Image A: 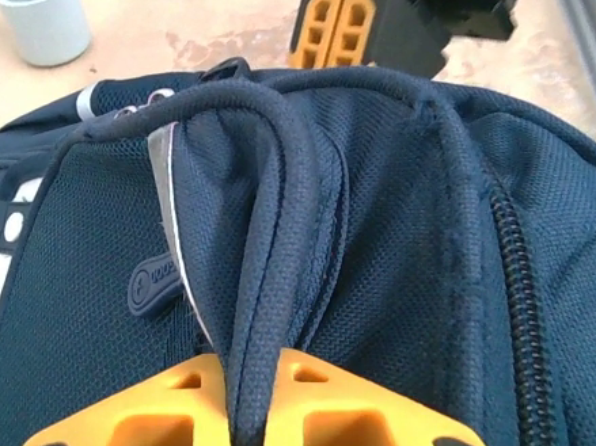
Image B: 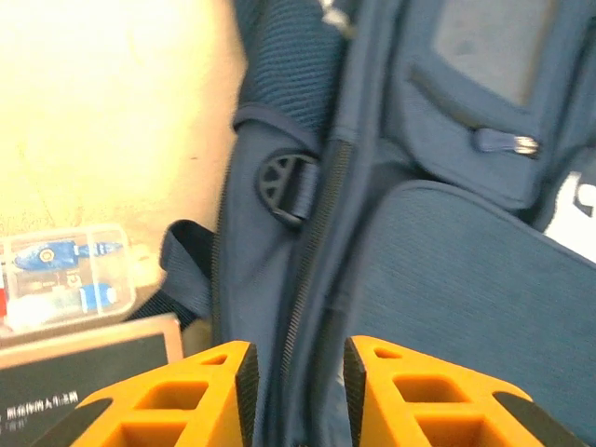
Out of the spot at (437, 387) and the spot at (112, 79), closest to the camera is the spot at (437, 387).
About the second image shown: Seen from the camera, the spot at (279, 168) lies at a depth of 16.6 centimetres.
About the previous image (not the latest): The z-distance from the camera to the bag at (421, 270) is 10.4 centimetres.
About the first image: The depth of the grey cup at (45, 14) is 44.9 centimetres.
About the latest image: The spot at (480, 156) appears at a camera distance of 20.1 centimetres.
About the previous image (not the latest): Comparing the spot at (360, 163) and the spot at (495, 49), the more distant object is the spot at (495, 49).
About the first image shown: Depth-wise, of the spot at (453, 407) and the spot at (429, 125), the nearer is the spot at (453, 407).
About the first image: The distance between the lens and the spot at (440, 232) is 10.3 centimetres.
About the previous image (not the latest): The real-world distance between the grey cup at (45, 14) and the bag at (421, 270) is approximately 47.3 centimetres.
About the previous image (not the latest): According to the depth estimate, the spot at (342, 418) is 7.4 centimetres from the camera.
